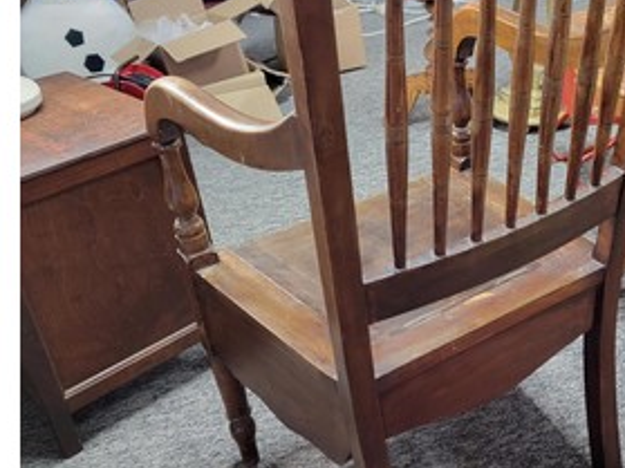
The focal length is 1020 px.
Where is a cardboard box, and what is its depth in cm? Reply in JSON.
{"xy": [218, 25], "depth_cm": 262.5}
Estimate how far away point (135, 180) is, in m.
1.72
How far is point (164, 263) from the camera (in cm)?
179.1
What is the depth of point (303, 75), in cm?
114.1
